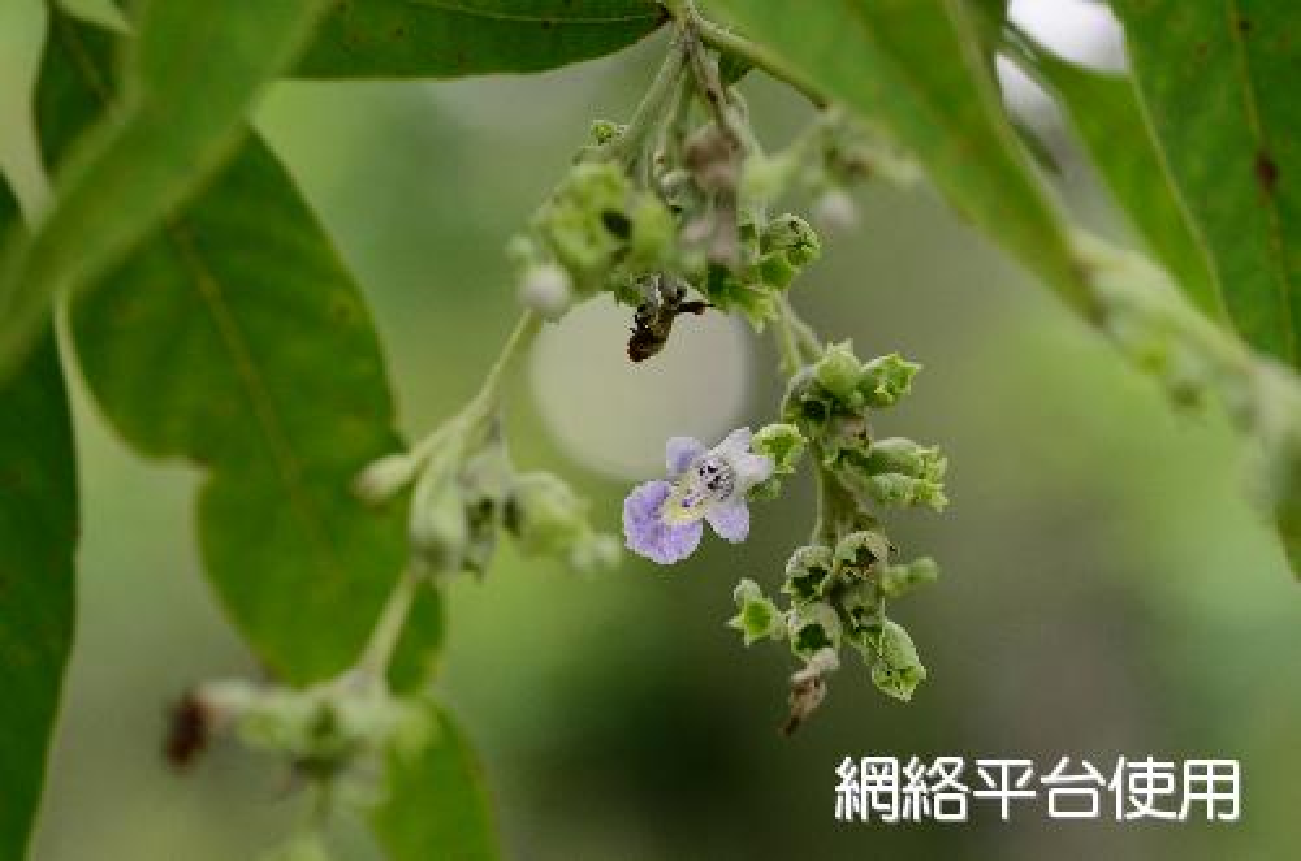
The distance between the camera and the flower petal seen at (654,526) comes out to 21.4cm.
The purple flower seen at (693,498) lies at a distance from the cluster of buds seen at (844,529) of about 1.2cm.
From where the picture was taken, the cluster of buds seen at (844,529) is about 20.5cm away.
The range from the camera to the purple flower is 21.1cm.
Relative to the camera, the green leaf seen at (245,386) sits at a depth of 22.2cm.
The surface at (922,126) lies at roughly 16.1cm from the camera.
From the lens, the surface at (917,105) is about 16.1cm away.
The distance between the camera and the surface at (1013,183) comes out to 15.8cm.
